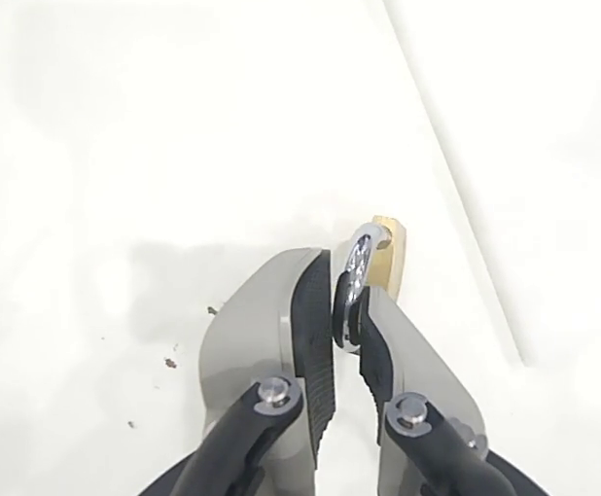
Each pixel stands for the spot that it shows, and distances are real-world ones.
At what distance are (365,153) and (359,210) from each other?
22mm

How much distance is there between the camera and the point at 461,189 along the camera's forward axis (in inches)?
7.23

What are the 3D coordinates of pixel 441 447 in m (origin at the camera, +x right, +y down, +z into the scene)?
(0.025, 0.036, 0.078)

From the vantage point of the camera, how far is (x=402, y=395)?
9.1 centimetres

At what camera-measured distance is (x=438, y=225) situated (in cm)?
18.2

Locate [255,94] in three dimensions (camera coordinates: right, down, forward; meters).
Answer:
(-0.016, -0.054, 0.175)

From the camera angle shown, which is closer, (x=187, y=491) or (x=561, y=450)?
(x=187, y=491)

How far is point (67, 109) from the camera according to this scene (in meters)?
0.167

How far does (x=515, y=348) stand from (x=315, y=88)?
132 millimetres

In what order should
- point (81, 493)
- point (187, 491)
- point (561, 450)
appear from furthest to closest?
1. point (561, 450)
2. point (81, 493)
3. point (187, 491)

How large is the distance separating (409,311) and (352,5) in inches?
4.62

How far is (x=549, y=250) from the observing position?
7.40 inches

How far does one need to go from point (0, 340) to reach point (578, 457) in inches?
9.38

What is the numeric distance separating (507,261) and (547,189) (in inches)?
1.39

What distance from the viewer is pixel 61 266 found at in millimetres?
166

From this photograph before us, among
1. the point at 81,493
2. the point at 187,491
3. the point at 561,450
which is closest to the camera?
the point at 187,491

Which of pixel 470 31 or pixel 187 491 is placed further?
pixel 470 31

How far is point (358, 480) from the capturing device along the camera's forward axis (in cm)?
17.8

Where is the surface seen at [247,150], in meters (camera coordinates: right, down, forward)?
(-0.019, -0.035, 0.174)

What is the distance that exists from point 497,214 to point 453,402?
11.3 cm

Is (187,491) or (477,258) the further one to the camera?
(477,258)

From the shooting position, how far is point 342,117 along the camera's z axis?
17.8cm

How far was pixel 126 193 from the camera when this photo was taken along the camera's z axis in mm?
169
